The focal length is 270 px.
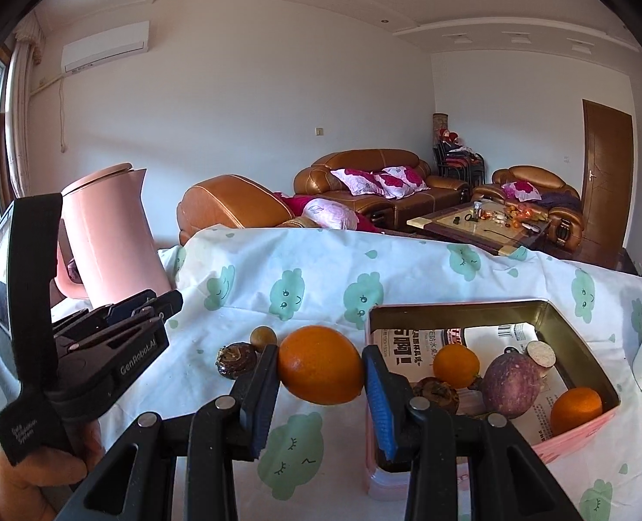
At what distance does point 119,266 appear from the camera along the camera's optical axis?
0.28 meters

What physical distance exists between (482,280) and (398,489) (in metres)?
0.22

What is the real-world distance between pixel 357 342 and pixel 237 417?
0.19m

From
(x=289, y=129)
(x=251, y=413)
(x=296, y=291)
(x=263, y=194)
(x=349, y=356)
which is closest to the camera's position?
(x=251, y=413)

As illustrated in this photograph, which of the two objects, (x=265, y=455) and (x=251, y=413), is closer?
(x=251, y=413)

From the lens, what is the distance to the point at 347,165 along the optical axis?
2669 mm

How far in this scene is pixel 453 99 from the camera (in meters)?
3.46

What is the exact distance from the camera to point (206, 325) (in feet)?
0.94

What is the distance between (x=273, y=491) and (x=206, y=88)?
2.62 m

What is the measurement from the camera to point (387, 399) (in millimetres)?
76

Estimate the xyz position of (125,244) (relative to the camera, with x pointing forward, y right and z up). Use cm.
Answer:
(28.2, -25.7, 2.7)

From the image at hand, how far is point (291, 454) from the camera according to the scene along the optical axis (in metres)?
0.14

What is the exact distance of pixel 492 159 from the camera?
3345 millimetres

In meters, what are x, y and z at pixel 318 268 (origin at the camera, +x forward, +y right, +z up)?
(0.318, -0.003, -0.009)

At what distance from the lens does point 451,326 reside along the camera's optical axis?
23.0 cm

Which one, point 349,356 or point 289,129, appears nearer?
point 349,356

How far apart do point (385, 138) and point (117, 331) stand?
12.268ft

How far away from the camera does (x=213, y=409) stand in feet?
0.22

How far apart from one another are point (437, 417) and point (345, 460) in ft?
0.37

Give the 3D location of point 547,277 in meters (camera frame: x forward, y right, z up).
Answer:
(0.228, 0.264, -0.012)

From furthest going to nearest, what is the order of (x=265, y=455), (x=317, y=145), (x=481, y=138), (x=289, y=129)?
(x=481, y=138) > (x=317, y=145) > (x=289, y=129) > (x=265, y=455)

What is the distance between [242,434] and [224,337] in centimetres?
22.2

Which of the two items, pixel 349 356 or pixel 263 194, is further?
pixel 263 194
